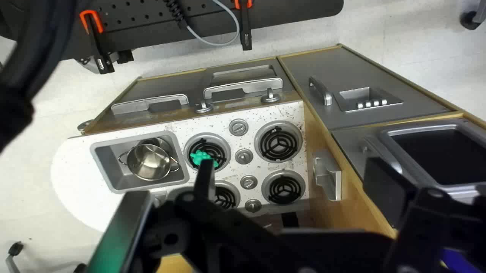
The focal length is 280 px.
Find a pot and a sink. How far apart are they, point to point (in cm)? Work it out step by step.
Pot: pixel (149, 162), depth ~ 83.1 cm
Sink: pixel (104, 160), depth ~ 81.7 cm
Gap in the image plane ~ 12.6 cm
Depth gap = 83.1 - 81.7 = 1.4 cm
Straight-line distance = sqrt(gap in the image plane**2 + depth gap**2) = sqrt(12.6**2 + 1.4**2) = 12.7 cm
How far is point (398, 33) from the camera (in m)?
1.180
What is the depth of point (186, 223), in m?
0.104
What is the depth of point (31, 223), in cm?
163.0
